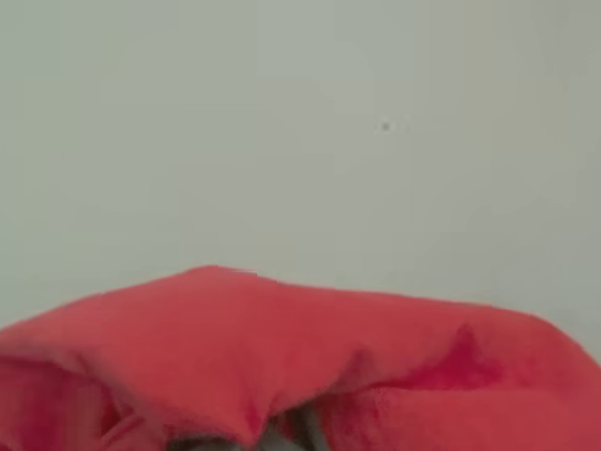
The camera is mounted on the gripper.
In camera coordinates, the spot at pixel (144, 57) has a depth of 40.7 centimeters.
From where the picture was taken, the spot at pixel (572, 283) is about 68.1 centimeters away.
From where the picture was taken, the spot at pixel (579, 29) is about 56.9 centimeters away.
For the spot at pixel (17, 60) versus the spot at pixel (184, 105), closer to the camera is the spot at pixel (17, 60).
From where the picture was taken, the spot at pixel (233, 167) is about 46.3 centimeters away.
